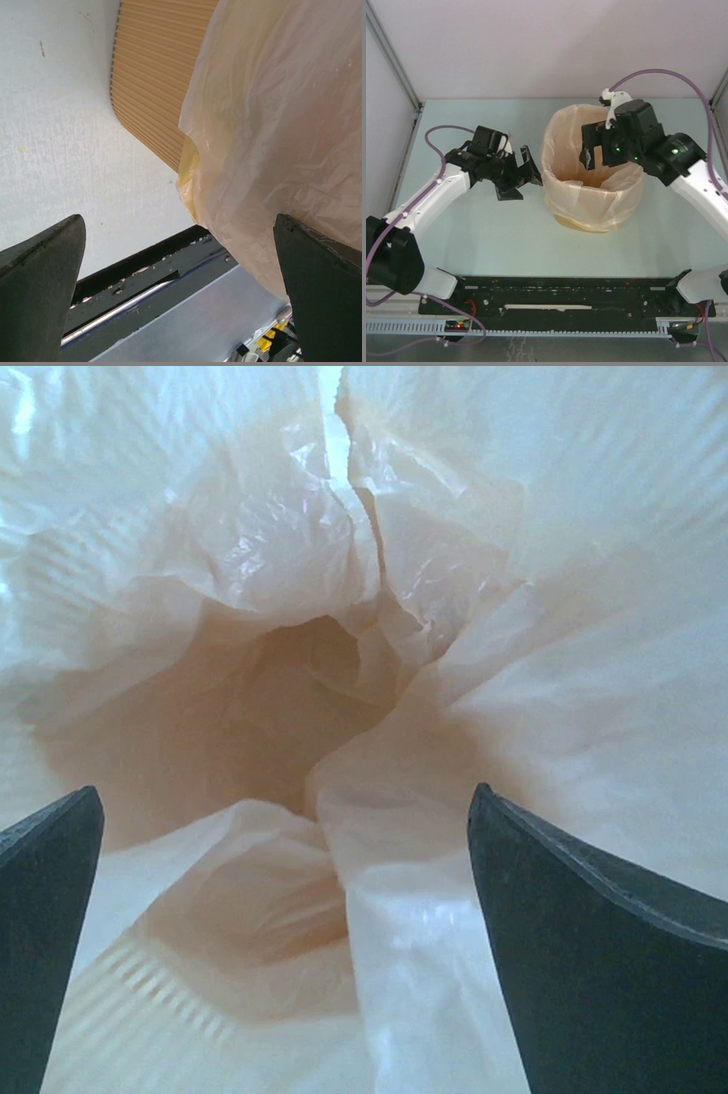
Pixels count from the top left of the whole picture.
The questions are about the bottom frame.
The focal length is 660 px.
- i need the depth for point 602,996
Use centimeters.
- 9.1 cm
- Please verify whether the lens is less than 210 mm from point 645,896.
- yes
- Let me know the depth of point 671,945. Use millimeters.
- 76 mm
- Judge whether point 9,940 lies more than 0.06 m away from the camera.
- yes
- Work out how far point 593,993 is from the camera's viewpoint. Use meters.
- 0.093 m
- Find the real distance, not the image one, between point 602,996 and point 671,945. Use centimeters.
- 1.9 cm
